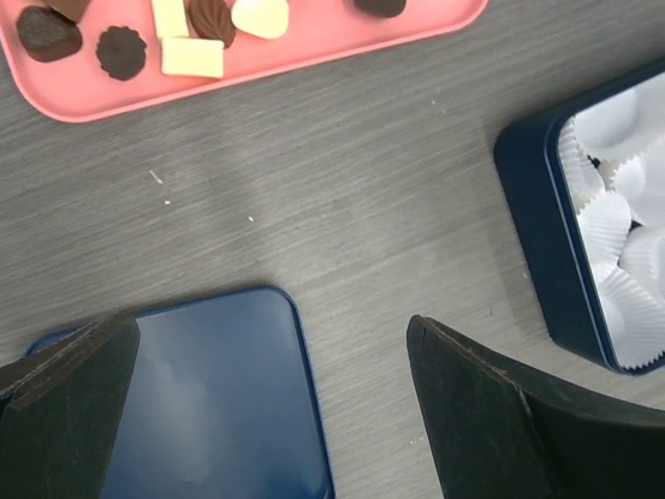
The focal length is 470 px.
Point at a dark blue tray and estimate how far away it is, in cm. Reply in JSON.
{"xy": [220, 462], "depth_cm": 34.0}
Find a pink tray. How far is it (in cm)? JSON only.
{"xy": [70, 89], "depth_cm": 28.8}
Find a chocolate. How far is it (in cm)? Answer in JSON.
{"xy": [209, 13], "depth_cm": 27.9}
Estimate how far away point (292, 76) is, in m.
0.307
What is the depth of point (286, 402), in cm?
34.0
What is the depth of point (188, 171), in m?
0.307
